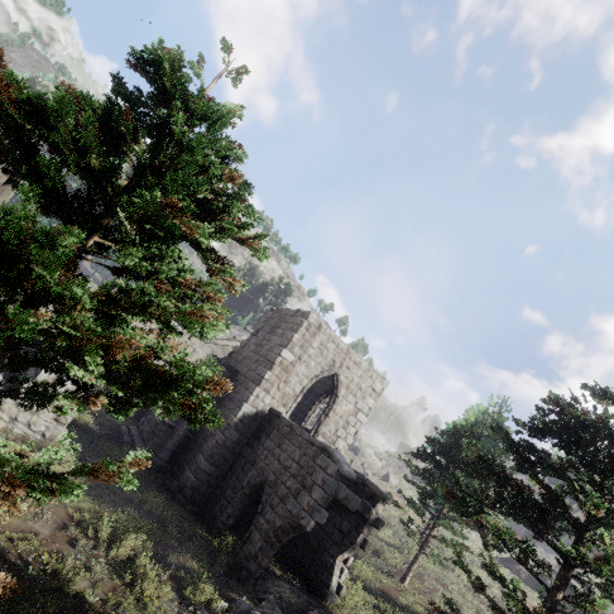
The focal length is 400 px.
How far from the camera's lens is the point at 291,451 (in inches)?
601

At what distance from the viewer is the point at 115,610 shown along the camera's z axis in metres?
8.91

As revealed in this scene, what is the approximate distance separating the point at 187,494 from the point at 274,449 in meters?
4.32

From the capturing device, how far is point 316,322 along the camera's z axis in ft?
62.7

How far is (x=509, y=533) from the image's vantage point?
35.5 feet

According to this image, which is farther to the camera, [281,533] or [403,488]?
[403,488]

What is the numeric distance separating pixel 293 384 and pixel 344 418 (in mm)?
3400

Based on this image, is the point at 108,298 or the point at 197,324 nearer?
the point at 197,324

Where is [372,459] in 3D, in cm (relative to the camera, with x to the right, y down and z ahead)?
(992, 2419, 6693)

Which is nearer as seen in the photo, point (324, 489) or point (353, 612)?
point (324, 489)

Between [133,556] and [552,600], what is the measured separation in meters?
11.1

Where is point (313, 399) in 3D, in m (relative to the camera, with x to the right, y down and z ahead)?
(0.25, 5.43, 24.23)

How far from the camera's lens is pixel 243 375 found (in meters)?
19.6

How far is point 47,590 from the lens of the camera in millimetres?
8322

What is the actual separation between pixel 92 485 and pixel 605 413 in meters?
15.6

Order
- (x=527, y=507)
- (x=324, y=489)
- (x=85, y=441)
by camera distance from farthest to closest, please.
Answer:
(x=85, y=441), (x=324, y=489), (x=527, y=507)

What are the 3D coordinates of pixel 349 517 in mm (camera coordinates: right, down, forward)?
(1482, 7894, 15772)

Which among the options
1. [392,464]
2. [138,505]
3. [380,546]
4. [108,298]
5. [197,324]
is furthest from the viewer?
[392,464]

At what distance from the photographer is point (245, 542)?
13.8 m

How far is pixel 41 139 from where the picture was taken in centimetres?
471

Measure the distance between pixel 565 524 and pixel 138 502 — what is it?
1366cm

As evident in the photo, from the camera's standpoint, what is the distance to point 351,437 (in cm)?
2044

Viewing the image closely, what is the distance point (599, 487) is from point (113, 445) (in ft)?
57.8
